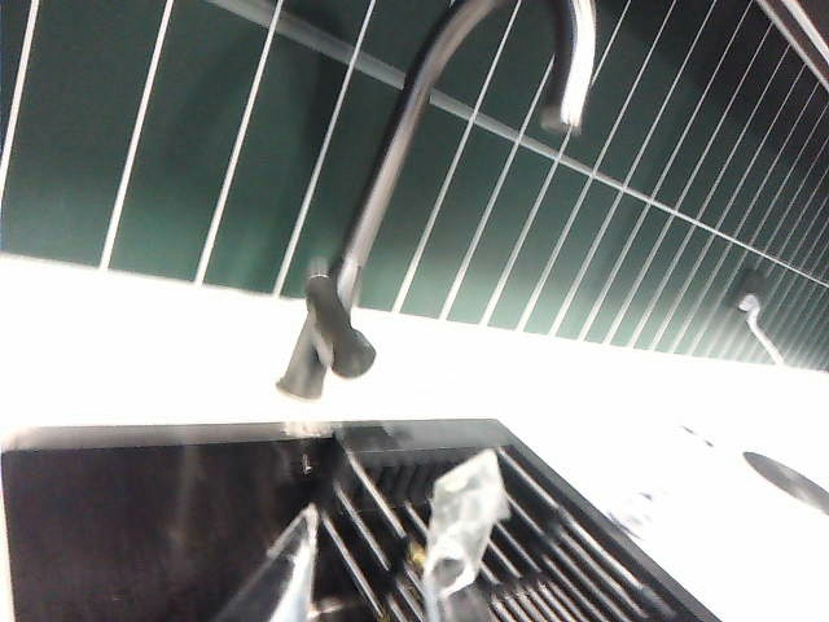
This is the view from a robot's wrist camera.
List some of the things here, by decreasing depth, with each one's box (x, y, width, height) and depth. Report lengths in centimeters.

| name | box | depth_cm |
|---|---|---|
| metal faucet | [277, 0, 319, 399] | 48.3 |
| black kitchen sink | [3, 420, 713, 202] | 42.2 |

